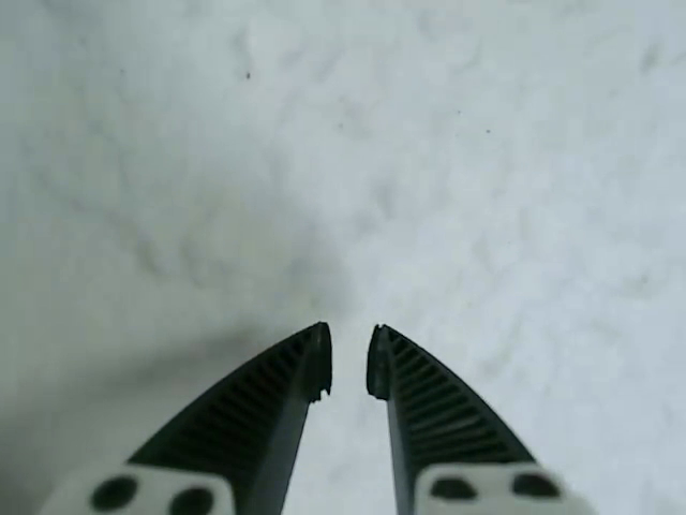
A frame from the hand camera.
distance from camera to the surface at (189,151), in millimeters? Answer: Approximately 139 millimeters.
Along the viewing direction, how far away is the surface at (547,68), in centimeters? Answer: Approximately 18 centimeters.
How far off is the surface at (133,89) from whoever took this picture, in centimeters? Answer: Approximately 13 centimeters.
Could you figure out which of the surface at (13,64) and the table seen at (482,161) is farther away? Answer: The table seen at (482,161).
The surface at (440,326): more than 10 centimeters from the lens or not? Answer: Yes.
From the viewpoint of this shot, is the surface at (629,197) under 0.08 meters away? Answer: No.
